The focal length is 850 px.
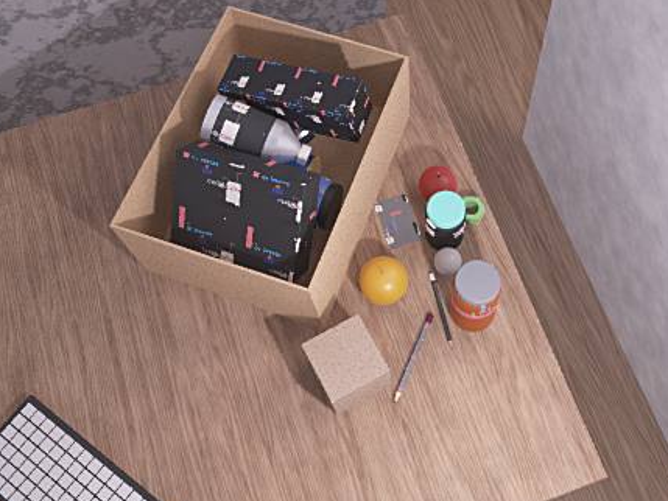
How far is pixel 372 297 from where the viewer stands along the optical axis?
49.70 inches

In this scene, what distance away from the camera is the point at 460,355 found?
4.144 feet

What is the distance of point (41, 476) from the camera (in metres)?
1.242

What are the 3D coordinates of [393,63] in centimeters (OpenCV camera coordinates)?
(9.2, -29.0, 129.5)

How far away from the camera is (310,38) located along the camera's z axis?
1.321 m

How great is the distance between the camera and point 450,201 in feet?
4.086

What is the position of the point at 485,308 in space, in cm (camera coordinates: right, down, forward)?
(21.1, 8.1, 117.0)

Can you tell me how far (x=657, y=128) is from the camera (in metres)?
1.359

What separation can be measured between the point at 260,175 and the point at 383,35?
46.1 centimetres

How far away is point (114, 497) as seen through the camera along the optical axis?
1221 mm

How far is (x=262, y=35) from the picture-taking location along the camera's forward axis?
4.489ft

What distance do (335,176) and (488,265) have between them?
340 mm
